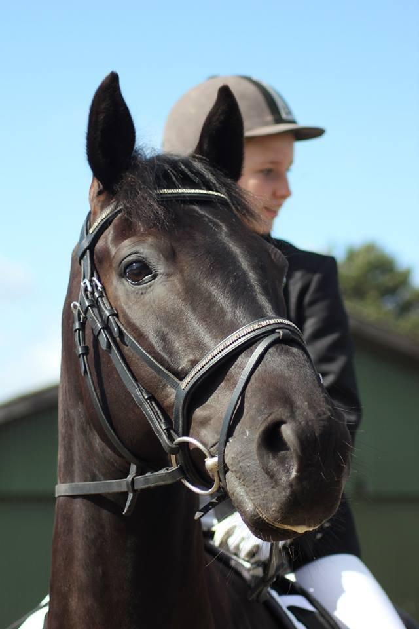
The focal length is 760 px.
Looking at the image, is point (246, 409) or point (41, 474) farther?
point (41, 474)

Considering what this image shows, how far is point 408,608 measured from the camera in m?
17.8

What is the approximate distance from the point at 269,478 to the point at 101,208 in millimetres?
1389

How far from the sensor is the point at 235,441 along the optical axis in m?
2.31

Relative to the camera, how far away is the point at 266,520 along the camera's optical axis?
2227 mm

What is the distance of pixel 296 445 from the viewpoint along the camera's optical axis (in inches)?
85.1

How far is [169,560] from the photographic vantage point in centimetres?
283

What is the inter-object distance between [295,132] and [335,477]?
136 inches

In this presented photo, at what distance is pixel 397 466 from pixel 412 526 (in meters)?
1.50

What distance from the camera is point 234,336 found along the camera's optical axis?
2.44 m

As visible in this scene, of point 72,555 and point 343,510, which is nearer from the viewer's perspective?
point 72,555

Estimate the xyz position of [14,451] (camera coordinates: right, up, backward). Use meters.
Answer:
(-4.35, -3.07, -16.91)

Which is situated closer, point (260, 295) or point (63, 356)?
point (260, 295)

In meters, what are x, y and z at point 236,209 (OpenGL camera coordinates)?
(0.11, 0.42, -3.01)

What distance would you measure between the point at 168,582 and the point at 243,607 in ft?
1.99

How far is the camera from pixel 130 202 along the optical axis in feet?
9.50

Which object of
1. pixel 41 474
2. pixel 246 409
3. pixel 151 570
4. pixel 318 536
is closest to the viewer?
pixel 246 409

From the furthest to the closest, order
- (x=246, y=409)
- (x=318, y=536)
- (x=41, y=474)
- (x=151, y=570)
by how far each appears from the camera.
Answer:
(x=41, y=474) → (x=318, y=536) → (x=151, y=570) → (x=246, y=409)

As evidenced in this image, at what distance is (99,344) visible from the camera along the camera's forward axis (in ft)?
9.30

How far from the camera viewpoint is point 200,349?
8.28 feet

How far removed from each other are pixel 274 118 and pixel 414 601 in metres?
16.0

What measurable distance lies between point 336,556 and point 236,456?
175cm

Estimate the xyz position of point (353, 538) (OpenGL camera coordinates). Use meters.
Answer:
(0.74, -1.15, -3.90)
